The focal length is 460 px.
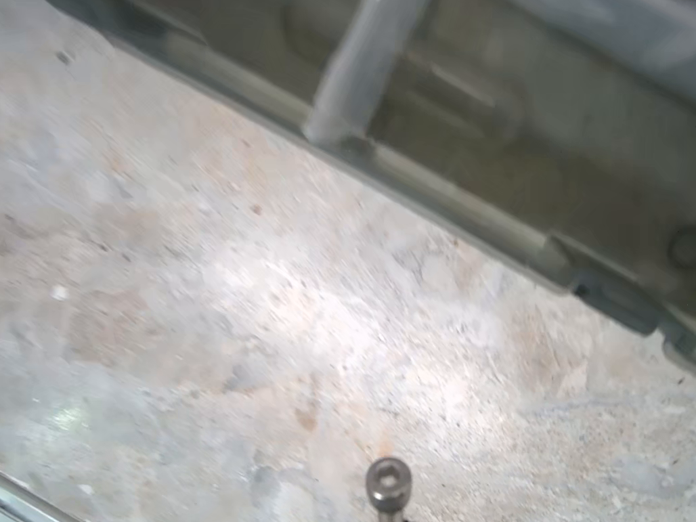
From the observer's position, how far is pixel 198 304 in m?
0.22

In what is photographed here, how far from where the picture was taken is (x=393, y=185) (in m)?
0.18

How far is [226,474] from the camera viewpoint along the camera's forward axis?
0.24 metres

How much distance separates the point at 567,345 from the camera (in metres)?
0.17

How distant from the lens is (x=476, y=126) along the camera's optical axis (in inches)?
6.62

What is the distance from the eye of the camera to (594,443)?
17.8 centimetres

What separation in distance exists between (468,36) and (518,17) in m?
0.02

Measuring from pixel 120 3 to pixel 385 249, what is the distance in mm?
142

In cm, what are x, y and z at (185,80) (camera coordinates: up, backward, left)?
(6.8, -20.0, 6.5)

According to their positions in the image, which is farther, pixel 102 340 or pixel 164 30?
pixel 102 340

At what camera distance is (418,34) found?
0.17m

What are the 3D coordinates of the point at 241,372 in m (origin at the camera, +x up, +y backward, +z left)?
(-0.051, -0.223, 0.050)

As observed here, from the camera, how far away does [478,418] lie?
0.629ft

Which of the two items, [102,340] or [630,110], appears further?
[102,340]

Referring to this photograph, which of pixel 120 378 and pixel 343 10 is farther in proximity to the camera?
pixel 120 378

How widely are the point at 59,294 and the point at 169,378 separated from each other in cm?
6.8

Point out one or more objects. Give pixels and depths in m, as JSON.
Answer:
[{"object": "tabletop", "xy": [188, 277], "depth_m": 0.220}]

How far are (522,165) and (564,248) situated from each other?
3.4 centimetres
